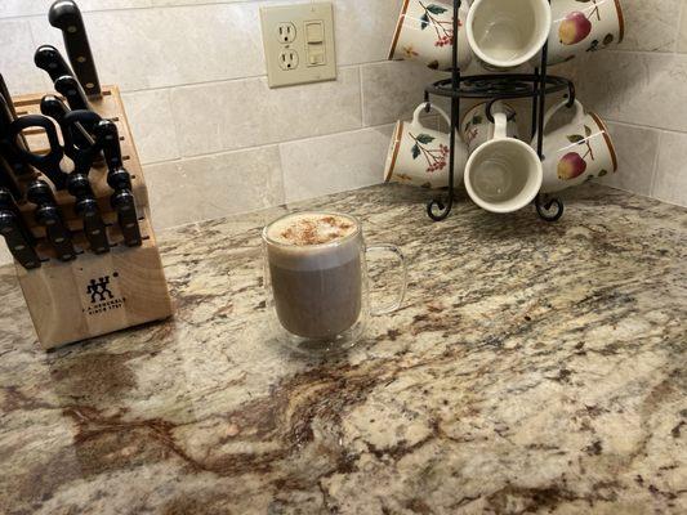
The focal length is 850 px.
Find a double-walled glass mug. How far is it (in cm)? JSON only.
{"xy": [321, 280], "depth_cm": 67.6}
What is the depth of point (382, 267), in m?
0.87
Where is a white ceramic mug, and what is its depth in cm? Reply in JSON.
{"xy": [503, 171], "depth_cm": 95.5}
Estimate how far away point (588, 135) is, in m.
0.93
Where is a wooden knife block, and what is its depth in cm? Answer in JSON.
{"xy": [93, 274], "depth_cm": 71.2}
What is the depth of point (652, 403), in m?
0.63
